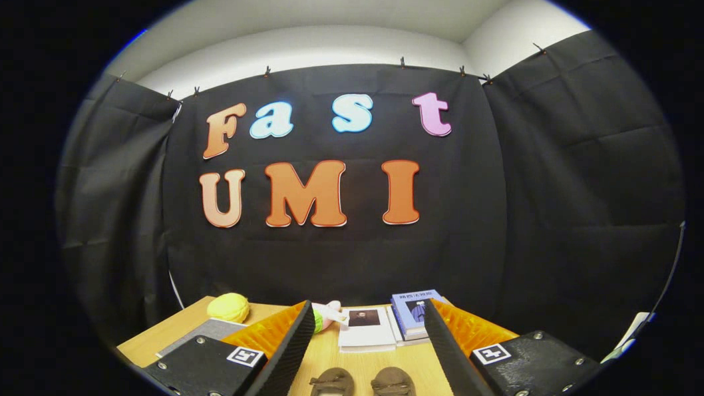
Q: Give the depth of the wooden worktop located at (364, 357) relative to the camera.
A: 0.430 m
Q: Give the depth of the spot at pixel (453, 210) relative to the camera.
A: 0.910 m
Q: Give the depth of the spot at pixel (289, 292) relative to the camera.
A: 0.885 m
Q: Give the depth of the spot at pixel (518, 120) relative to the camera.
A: 0.799 m
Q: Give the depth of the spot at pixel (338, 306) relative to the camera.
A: 0.652 m
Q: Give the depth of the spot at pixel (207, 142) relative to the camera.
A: 0.964 m
